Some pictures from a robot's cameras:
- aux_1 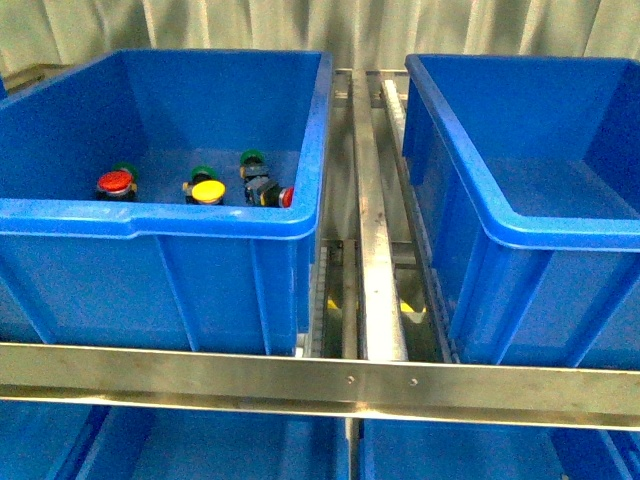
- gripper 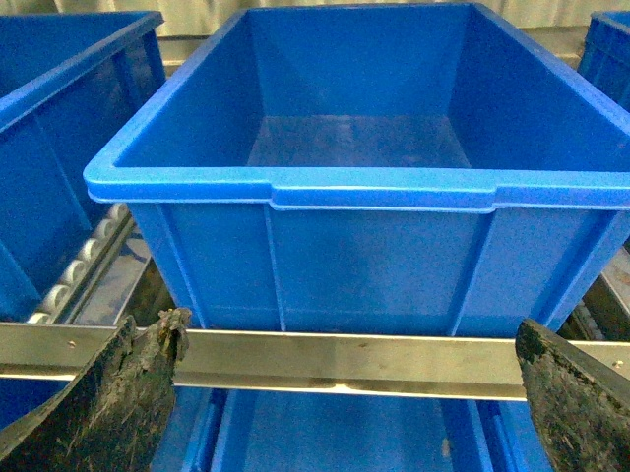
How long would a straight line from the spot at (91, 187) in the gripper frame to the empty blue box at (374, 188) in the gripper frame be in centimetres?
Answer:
~16.2 centimeters
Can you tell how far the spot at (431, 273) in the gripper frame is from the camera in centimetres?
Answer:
~26.8 centimeters
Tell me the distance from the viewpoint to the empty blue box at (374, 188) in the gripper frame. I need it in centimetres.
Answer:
~20.6 centimeters
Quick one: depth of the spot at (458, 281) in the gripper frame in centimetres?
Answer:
~27.1 centimeters
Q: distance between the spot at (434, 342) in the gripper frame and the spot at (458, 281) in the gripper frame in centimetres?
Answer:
~5.0 centimeters
